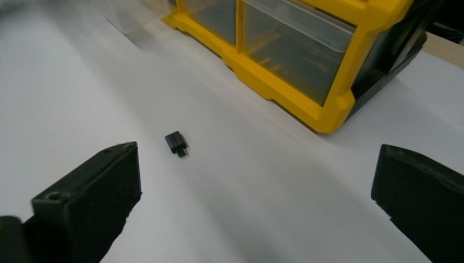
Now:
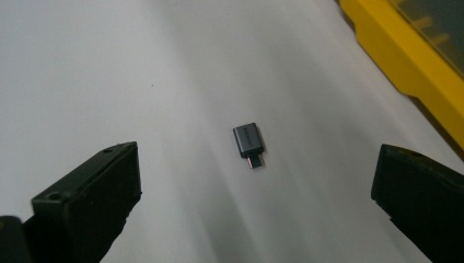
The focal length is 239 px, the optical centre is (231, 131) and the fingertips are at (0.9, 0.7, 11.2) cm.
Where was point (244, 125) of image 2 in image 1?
[171, 133]
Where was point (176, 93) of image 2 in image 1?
[125, 126]
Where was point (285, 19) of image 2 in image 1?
[192, 73]
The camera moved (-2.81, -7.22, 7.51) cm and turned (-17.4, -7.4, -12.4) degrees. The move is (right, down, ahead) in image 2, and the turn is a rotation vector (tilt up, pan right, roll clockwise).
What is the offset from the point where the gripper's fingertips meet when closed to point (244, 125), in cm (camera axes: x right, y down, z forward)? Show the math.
Match in image 1: (171, 133)
Lens distortion: small
Without the rotation = (171, 133) rotated by (17.4, 7.4, 12.4) degrees = (210, 49)
Disparity in y = 49 - 125 = -76 px
Pixels from centre = 49 - 131 = -82 px
Depth = (focal length · move down - pixels from centre · move ahead) / disparity = (239 · (-7.22) - (-82) · 7.51) / (-76) = (-1725.58 - (-615.82)) / (-76) = -1109.76 / (-76) = 14.6 cm
Right of the camera = (x - centre x) · depth / focal length = (244 - 231) · 14.6 / 239 = 0.8 cm
Down from the camera = (y - centre y) · depth / focal length = (125 - 131) · 14.6 / 239 = -0.4 cm
Offset = (right, down, depth) - fingertips = (0.8, -0.4, 14.6) - (0.9, 0.7, 11.2) = (-0.1, -1.1, 3.4) cm
Would the fingertips close on that exact spot? no
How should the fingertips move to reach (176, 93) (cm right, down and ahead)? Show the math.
Match in image 1: (125, 126)
Lens distortion: small
Without the rotation = (125, 126) rotated by (17.4, 7.4, 12.4) degrees = (166, 33)
Disparity in y = 33 - 93 = -60 px
Pixels from centre = 33 - 131 = -98 px
Depth = (focal length · move down - pixels from centre · move ahead) / disparity = (239 · (-7.22) - (-98) · 7.51) / (-60) = (-1725.58 - (-735.98)) / (-60) = -989.6 / (-60) = 16.5 cm
Right of the camera = (x - centre x) · depth / focal length = (176 - 231) · 16.5 / 239 = -3.8 cm
Down from the camera = (y - centre y) · depth / focal length = (93 - 131) · 16.5 / 239 = -2.6 cm
Offset = (right, down, depth) - fingertips = (-3.8, -2.6, 16.5) - (0.9, 0.7, 11.2) = (-4.7, -3.3, 5.3) cm
Would the fingertips close on that exact spot? no
